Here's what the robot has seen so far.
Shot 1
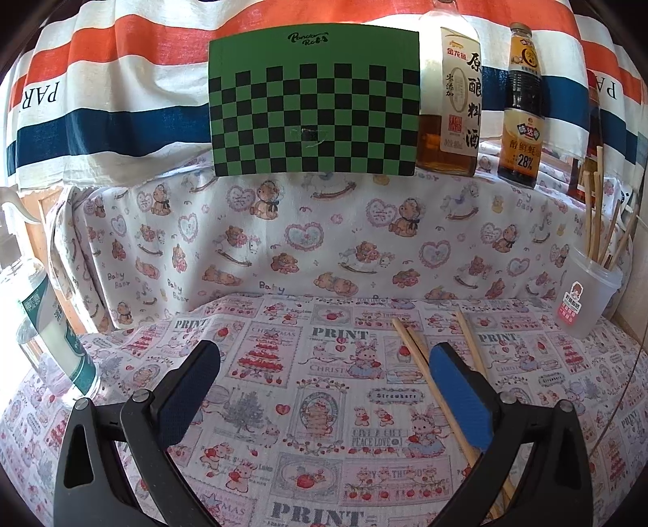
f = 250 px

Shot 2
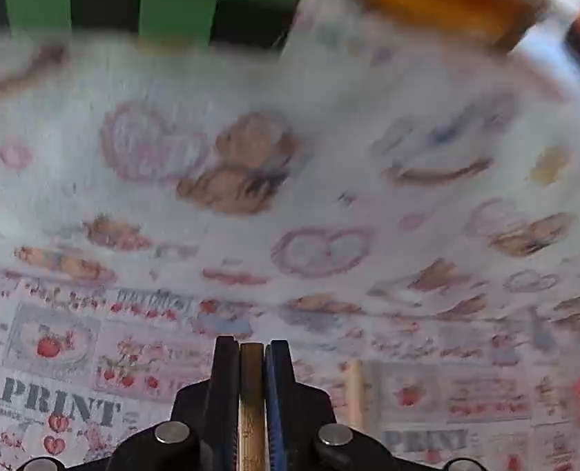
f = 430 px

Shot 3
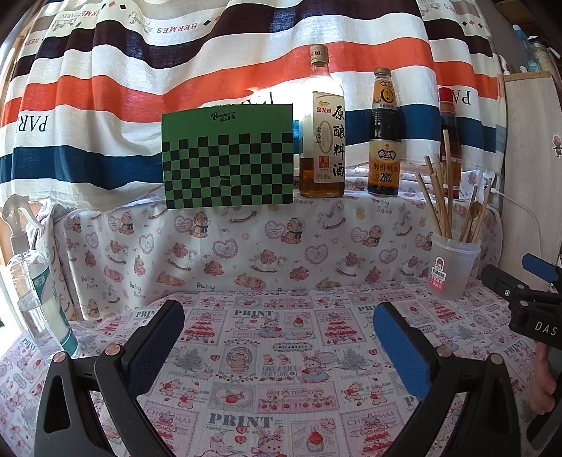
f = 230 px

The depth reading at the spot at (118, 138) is 27 cm.
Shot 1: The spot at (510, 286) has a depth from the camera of 26 cm.
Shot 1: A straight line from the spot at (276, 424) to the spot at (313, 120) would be 23 cm long.
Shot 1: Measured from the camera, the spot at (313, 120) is 17 cm away.
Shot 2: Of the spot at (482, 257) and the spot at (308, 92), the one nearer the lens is the spot at (308, 92).
